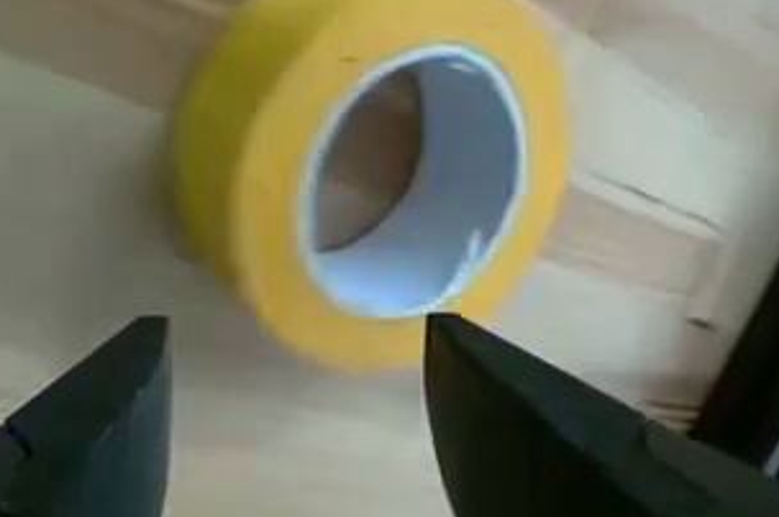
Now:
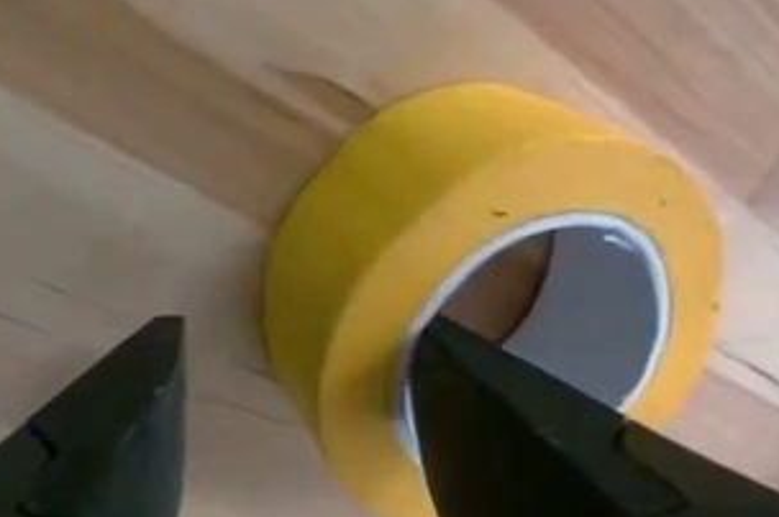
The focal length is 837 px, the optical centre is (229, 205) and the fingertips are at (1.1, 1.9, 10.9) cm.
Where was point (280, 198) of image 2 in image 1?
[174, 84]
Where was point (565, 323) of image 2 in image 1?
[448, 166]
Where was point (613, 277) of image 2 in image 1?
[477, 110]
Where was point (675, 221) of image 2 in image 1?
[506, 41]
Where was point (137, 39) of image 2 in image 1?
out of view
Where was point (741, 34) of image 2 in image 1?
out of view
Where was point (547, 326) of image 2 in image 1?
[434, 174]
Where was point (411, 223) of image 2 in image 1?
[278, 82]
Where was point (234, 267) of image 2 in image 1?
[143, 155]
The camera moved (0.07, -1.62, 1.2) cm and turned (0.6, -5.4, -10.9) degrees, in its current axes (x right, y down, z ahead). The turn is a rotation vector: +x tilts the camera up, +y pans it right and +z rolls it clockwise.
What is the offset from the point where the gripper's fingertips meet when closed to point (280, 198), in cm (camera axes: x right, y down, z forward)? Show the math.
Match in image 1: (174, 84)
Lens distortion: small
With the camera's turn undone = (174, 84) rotated by (-0.6, 5.4, 10.9) degrees = (276, 92)
Disparity in y = 92 - 198 = -106 px
Pixels from centre = 92 - 205 = -113 px
Depth = (focal length * move down - pixels from centre * move ahead) / disparity = (837 * (-1.62) - (-113) * 1.2) / (-106) = (-1355.94 - (-135.6)) / (-106) = -1220.34 / (-106) = 11.5 cm
Right of the camera = (x - centre x) * depth / focal length = (280 - 229) * 11.5 / 837 = 0.7 cm
Down from the camera = (y - centre y) * depth / focal length = (198 - 205) * 11.5 / 837 = -0.1 cm
From the fingertips = (right, down, depth) - fingertips = (0.7, -0.1, 11.5) - (1.1, 1.9, 10.9) = (-0.4, -2.0, 0.6) cm
If I closed now, would that point be between the fingertips? maybe
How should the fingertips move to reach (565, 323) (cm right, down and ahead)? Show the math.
Match in image 1: (448, 166)
Lens distortion: small
With the camera's turn undone = (448, 166) rotated by (-0.6, 5.4, 10.9) degrees = (537, 225)
Disparity in y = 225 - 323 = -98 px
Pixels from centre = 225 - 205 = 20 px
Depth = (focal length * move down - pixels from centre * move ahead) / disparity = (837 * (-1.62) - 20 * 1.2) / (-98) = (-1355.94 - 24) / (-98) = -1379.94 / (-98) = 14.1 cm
Right of the camera = (x - centre x) * depth / focal length = (565 - 229) * 14.1 / 837 = 5.7 cm
Down from the camera = (y - centre y) * depth / focal length = (323 - 205) * 14.1 / 837 = 2.0 cm
From the fingertips = (right, down, depth) - fingertips = (5.7, 2.0, 14.1) - (1.1, 1.9, 10.9) = (4.6, 0.1, 3.2) cm
If I closed now, would that point be between the fingertips? no
